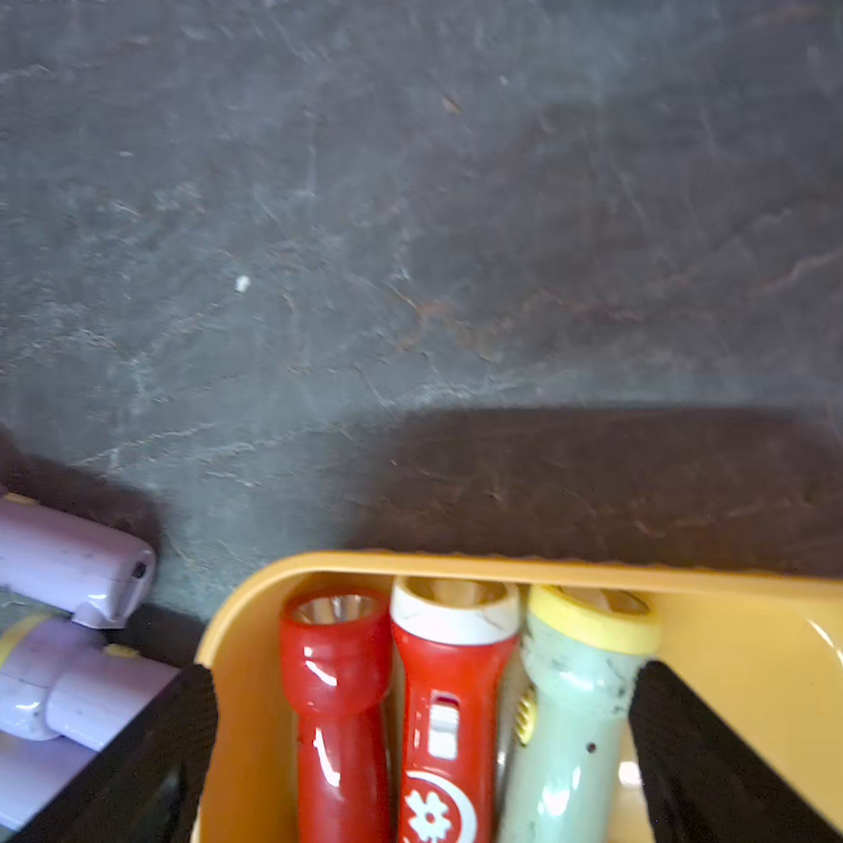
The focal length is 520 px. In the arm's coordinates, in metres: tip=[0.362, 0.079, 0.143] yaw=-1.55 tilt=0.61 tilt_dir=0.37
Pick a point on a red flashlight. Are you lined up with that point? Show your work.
Red flashlight: at (335, 622)
Spot straight below the gripper: (477, 593)
Error right in the image ≈ -0.053 m
Error up in the image ≈ -0.013 m
Image right, in the arm's axes = (cos(yaw), sin(yaw)) = (cos(-1.55), sin(-1.55)) = (0.021, -1.000)
Image up, in the arm's axes = (-sin(yaw), cos(yaw)) = (1.000, 0.021)
Move = error right × image right + error up × image up = -0.053 × (0.021, -1.000) + (-0.013) × (1.000, 0.021) = (-0.014, 0.053) m
New position = tip + move = (0.362, 0.079) + (-0.014, 0.053) = (0.348, 0.132) m
Distance to move = √((-0.014)² + 0.053²) = 0.055 m
Lined up (within 0.02 m)? 0.055 ≥ 0.02, so no
